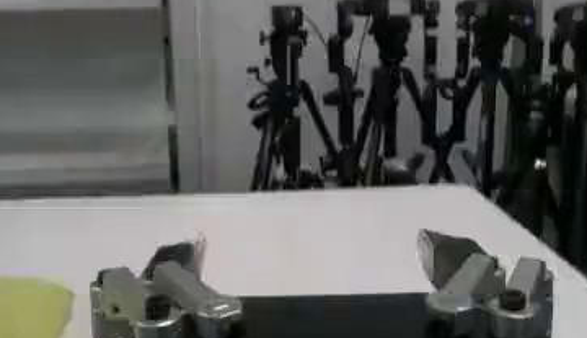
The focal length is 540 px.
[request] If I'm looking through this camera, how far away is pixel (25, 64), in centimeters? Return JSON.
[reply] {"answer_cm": 144.3}
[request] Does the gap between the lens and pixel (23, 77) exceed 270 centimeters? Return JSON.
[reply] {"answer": false}
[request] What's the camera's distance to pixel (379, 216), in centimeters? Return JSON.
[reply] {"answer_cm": 66.8}
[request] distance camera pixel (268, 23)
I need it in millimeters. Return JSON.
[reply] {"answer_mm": 1663}
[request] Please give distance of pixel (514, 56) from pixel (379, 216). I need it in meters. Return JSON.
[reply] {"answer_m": 0.899}
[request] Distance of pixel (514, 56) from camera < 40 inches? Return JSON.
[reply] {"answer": false}
